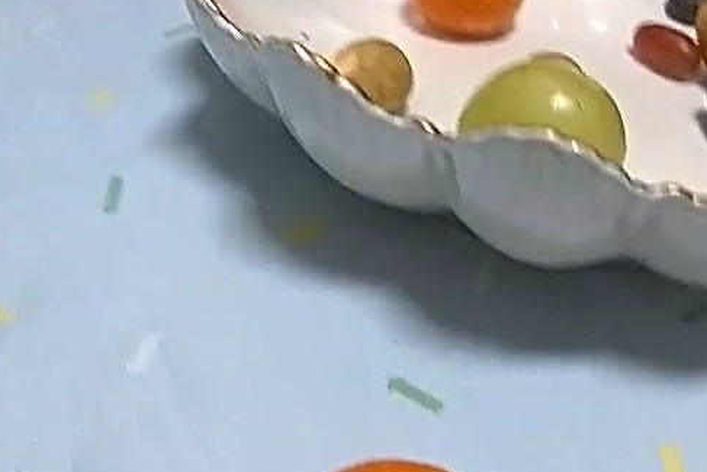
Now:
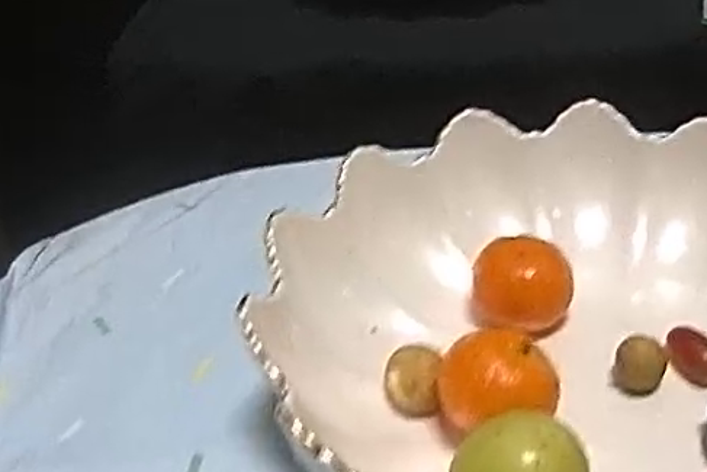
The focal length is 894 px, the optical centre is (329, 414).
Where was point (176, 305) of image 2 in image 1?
[53, 46]
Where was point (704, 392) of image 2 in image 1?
[687, 82]
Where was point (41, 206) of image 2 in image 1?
out of view
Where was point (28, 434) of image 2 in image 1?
out of view
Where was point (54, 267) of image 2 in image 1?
out of view
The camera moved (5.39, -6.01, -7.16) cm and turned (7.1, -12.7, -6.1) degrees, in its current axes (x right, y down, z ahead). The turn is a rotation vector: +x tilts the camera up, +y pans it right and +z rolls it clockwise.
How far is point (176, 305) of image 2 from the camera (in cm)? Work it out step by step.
In image 1: (53, 46)
Lens distortion: too large to triangulate
Depth by eye: about 43.2 cm
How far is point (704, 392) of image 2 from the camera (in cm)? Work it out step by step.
In image 1: (687, 82)
Lens distortion: too large to triangulate
Depth by eye: about 34.9 cm
